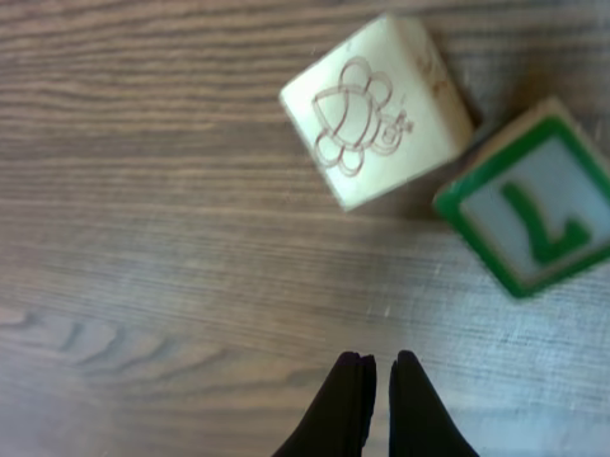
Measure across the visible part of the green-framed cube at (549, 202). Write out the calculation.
Physical span ≈ 2.9 cm
Opposite edges: (479, 258), (604, 160)
Span in the image = √((604 − 479)² + (258 − 160)²) = 159 px
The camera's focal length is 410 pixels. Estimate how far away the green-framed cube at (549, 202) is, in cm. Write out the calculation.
Depth = focal length × physical span ÷ span in the image = 410 × 2.9 ÷ 159 = 7.5 cm
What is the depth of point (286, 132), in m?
0.126
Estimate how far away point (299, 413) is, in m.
0.174
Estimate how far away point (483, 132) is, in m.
0.106
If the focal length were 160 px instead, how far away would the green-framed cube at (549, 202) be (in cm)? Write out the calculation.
Depth = focal length × physical span ÷ span in the image = 160 × 2.9 ÷ 159 = 2.9 cm
